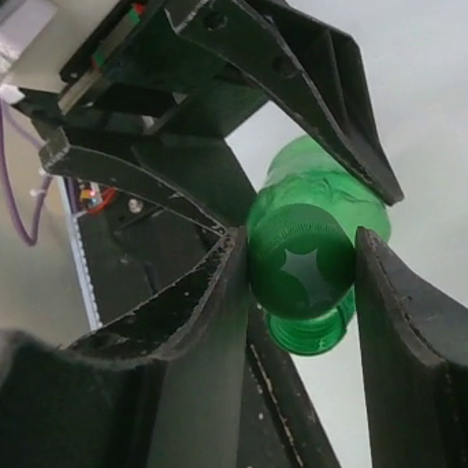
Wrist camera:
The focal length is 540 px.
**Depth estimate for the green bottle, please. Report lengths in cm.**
~14.0 cm

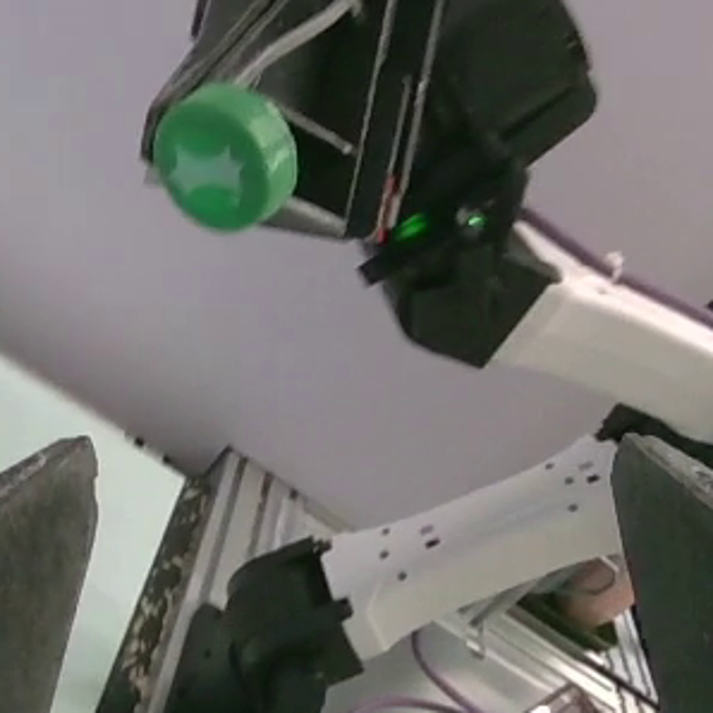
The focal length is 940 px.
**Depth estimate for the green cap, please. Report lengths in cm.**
~19.4 cm

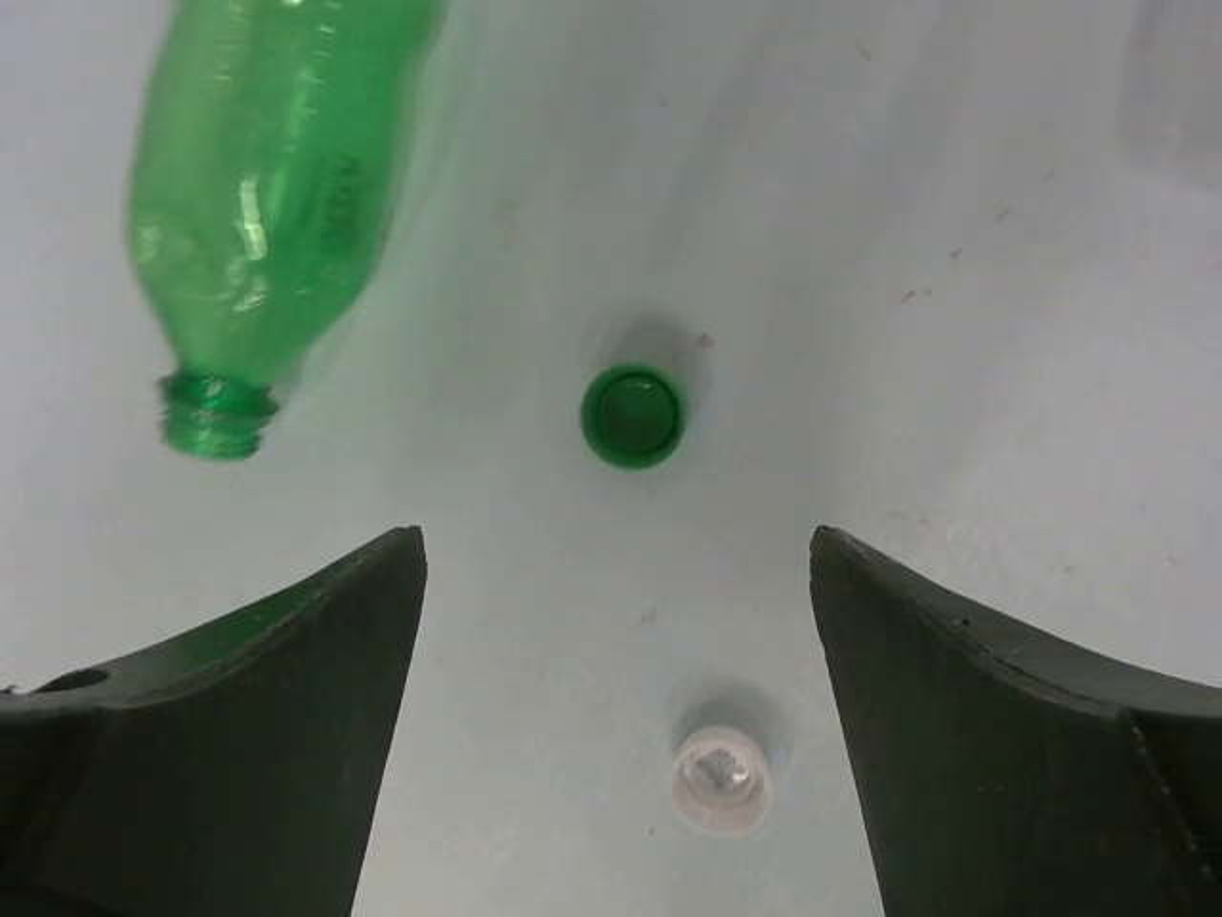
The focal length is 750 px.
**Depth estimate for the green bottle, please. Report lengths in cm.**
~18.4 cm

